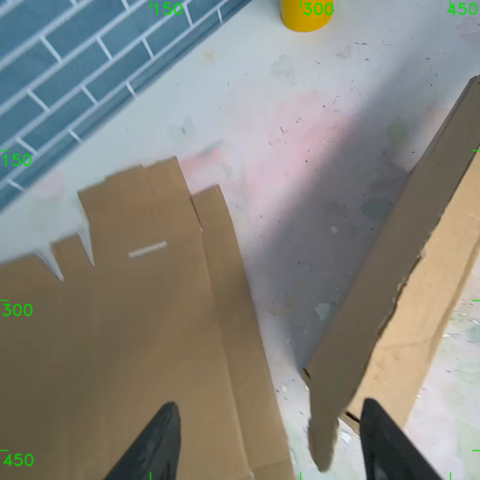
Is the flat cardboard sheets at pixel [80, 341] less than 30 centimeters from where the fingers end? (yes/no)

No.

